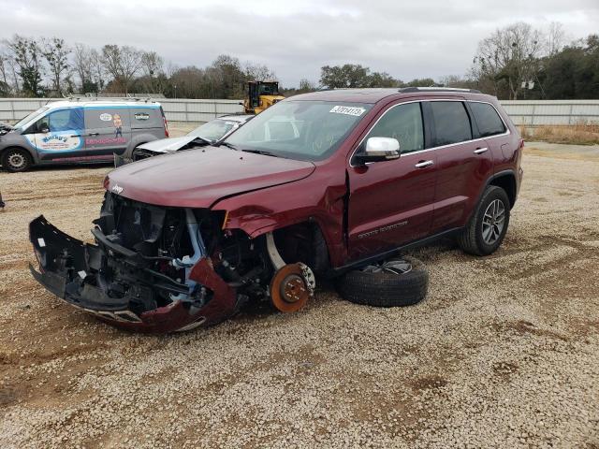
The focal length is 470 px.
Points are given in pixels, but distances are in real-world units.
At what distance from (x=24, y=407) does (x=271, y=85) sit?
2590 cm

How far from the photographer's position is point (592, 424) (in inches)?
109

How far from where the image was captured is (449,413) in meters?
2.87

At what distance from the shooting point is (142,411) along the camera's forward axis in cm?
286

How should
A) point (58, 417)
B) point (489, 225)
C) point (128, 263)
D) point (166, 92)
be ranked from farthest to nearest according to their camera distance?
point (166, 92), point (489, 225), point (128, 263), point (58, 417)

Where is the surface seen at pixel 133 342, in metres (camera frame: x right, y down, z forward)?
(-1.27, 0.90, 3.59)

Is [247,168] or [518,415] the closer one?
[518,415]

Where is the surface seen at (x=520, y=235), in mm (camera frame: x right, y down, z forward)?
(3090, 150, 6574)

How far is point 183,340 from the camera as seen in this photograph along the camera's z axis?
364 cm

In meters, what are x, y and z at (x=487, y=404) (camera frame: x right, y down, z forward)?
(1.18, 1.13, 2.95)

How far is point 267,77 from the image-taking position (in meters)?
57.8

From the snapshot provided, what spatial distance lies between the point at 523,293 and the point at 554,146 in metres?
18.6

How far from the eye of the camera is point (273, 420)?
9.14ft

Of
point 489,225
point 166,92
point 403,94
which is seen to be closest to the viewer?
point 403,94

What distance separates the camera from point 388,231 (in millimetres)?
4273

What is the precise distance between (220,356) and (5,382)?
1.40m

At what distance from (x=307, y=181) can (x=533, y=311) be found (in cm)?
240

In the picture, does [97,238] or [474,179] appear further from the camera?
[474,179]

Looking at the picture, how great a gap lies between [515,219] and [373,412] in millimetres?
5561

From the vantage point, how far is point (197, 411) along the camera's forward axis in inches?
113

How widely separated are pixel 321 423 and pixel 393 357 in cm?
91

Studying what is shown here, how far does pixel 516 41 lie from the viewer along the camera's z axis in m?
65.5

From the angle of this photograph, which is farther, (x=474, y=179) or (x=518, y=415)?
(x=474, y=179)
